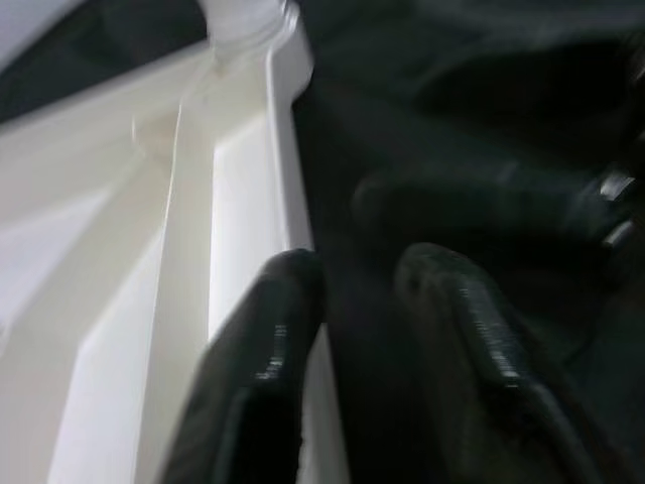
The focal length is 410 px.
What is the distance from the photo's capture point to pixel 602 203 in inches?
4.14

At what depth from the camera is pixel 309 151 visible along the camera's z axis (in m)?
0.186

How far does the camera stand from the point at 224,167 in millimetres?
216

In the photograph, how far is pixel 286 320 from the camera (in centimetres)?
6.7

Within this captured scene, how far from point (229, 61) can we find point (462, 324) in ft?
0.692

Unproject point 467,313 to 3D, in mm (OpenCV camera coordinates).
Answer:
(23, 11, 64)

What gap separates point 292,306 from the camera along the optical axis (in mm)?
70

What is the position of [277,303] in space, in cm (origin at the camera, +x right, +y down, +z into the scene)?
(-0.8, 1.0, 7.0)

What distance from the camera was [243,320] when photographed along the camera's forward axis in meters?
0.067

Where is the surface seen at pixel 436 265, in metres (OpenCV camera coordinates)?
(0.022, 0.005, 0.080)

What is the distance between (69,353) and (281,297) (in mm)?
157

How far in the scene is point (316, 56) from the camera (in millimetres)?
216

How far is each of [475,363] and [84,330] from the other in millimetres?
186

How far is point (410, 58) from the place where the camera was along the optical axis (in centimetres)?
19.0

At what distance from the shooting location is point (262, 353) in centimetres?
6.0
